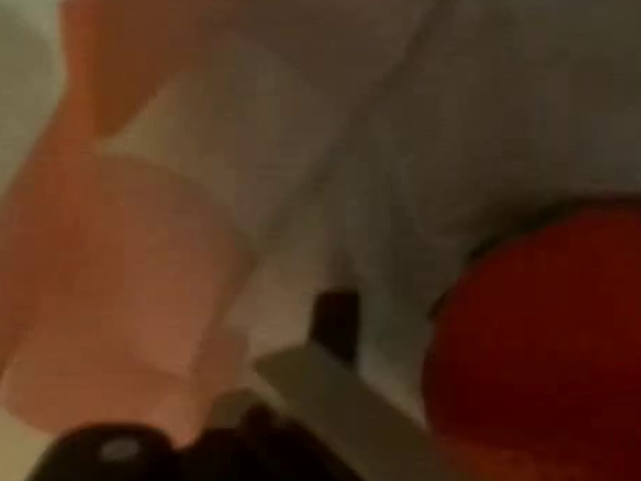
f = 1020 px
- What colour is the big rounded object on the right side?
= The rounded object on the right is deep red.
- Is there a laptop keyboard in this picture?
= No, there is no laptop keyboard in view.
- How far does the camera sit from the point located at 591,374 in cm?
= 13.4
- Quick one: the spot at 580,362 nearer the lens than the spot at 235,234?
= yes
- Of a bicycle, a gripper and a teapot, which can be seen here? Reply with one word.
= Gripper
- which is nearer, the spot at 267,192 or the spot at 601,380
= spot at 601,380
